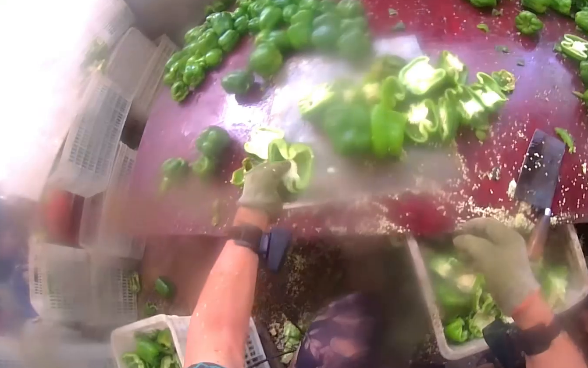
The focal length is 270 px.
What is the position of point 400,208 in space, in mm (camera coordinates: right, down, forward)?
(194, 44, 468)

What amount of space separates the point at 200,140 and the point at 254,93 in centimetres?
20.0

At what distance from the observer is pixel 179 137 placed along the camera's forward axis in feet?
2.73

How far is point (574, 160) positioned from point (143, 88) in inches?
65.64

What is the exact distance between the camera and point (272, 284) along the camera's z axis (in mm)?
844

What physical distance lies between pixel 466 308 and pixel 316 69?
64.8 centimetres

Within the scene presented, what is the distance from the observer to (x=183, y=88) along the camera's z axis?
85.7cm

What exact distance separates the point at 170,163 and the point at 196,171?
13.6cm

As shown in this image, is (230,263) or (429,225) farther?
(429,225)

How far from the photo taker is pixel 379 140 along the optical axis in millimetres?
464

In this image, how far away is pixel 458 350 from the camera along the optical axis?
1.154ft

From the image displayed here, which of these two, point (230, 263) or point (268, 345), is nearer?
point (230, 263)

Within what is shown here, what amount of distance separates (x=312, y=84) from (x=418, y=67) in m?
0.26

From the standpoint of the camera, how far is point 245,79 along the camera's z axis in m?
0.70

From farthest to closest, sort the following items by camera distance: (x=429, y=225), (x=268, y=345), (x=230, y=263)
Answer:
(x=268, y=345)
(x=429, y=225)
(x=230, y=263)

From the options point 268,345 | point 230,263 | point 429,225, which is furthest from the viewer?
point 268,345

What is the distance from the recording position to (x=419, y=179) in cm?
46.7

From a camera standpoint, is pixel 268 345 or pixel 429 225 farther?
pixel 268 345

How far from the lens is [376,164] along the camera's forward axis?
51.0 cm

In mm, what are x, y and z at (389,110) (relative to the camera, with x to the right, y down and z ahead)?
(171, -138, 462)

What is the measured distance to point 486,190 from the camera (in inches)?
15.83

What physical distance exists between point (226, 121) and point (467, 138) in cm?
61.6

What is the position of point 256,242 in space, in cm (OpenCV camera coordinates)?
(-5.8, 8.7, 40.1)
